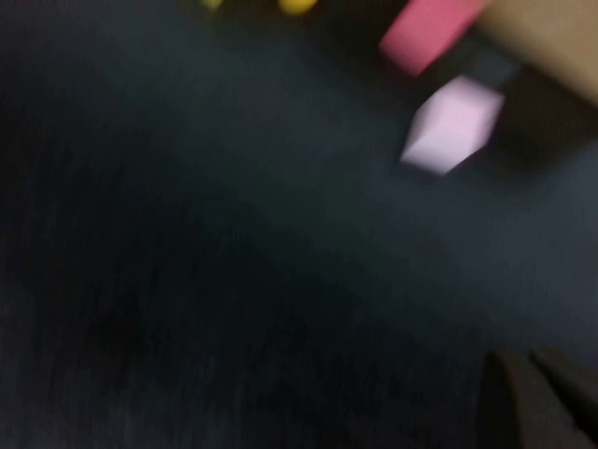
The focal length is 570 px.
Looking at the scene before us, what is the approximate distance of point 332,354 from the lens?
1.237ft

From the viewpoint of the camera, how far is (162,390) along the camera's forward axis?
354 mm

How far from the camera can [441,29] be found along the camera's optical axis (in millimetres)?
396

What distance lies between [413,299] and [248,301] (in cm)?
11.5

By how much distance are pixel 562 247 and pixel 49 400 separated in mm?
366

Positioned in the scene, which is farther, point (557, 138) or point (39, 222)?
point (557, 138)

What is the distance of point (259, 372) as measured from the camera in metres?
0.367

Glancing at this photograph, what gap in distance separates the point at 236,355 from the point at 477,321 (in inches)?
6.71

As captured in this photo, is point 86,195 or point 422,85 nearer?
point 86,195

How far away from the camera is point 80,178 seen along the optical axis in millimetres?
365

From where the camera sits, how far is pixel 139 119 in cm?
37.6

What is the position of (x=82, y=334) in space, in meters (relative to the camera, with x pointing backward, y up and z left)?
(-0.351, -0.060, 0.132)

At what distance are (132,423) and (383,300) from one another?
179 mm

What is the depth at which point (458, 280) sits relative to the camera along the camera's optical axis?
0.403 m

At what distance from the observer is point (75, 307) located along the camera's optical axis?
1.159 ft

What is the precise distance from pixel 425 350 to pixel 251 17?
0.856 feet

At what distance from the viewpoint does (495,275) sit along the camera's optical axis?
0.409 m

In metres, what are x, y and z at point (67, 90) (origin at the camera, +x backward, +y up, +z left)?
(-0.368, 0.095, 0.148)

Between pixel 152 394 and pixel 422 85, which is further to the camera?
pixel 422 85

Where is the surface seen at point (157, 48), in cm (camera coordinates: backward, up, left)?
(-38.4, 12.7, 9.4)

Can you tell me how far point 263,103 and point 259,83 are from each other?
0.014 metres
